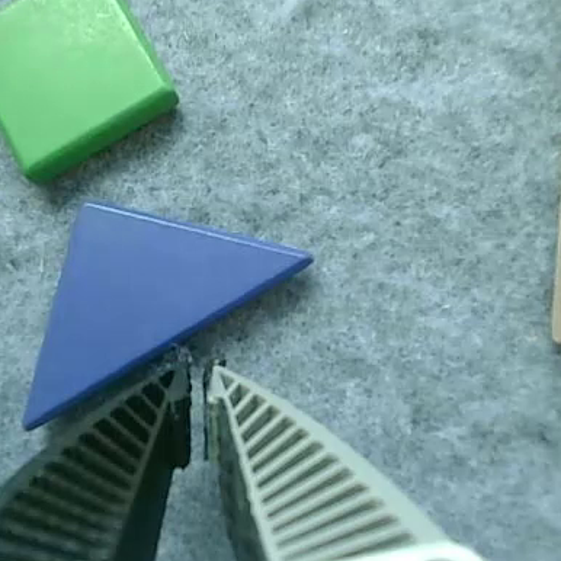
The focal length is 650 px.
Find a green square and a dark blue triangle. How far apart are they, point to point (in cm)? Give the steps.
Green square: pixel (63, 63), depth ≈ 13.4 cm
Dark blue triangle: pixel (143, 301), depth ≈ 12.7 cm
Offset across the image ≈ 5.1 cm
Depth offset = 13.4 − 12.7 = 0.7 cm
Distance = √(offset across the image² + depth offset²) = √(5.1² + 0.7²) = 5.1 cm
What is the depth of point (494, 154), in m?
0.133
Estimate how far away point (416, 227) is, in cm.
13.3
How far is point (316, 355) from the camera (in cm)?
13.2
